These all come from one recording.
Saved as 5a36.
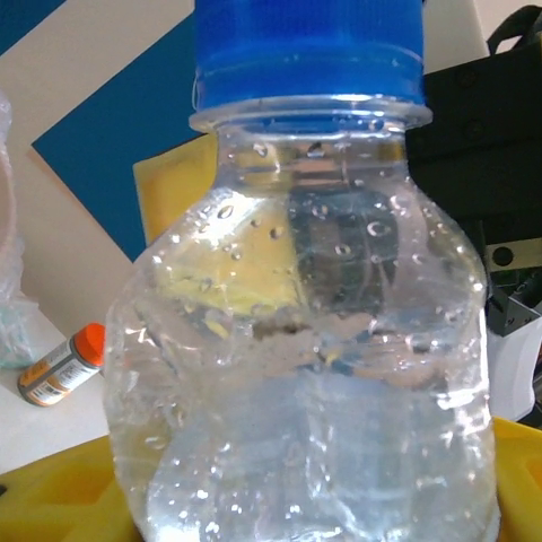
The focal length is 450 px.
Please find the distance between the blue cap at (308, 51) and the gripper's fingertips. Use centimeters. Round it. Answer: 7 cm
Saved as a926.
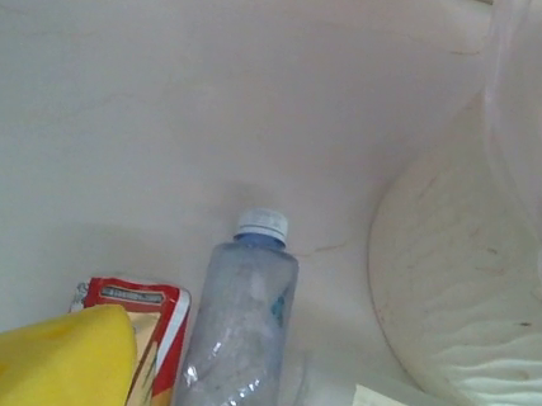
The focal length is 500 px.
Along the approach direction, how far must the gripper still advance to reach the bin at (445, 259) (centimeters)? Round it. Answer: 15 cm
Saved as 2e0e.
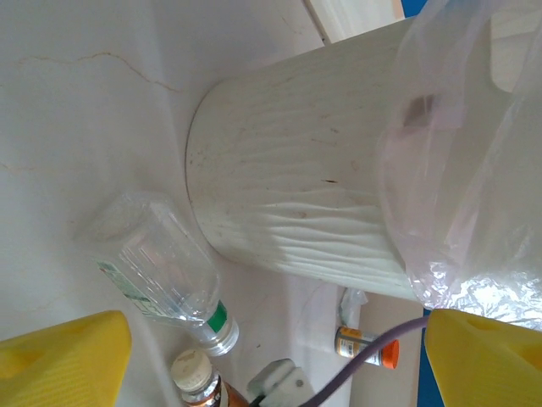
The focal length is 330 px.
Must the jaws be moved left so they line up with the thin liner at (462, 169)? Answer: no
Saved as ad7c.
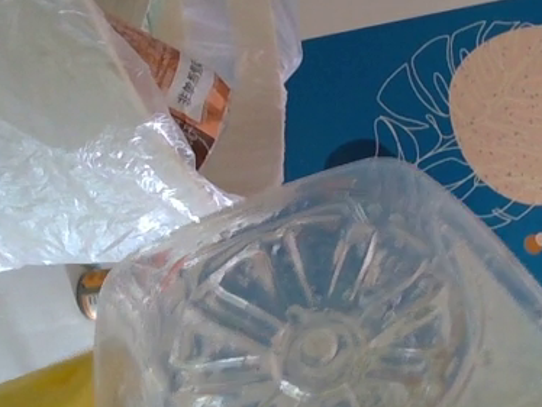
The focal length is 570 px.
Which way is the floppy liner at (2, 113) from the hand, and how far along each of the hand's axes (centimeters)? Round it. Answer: 8 cm left, 3 cm up, 5 cm forward
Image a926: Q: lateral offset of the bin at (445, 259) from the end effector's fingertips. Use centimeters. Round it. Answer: 5 cm right
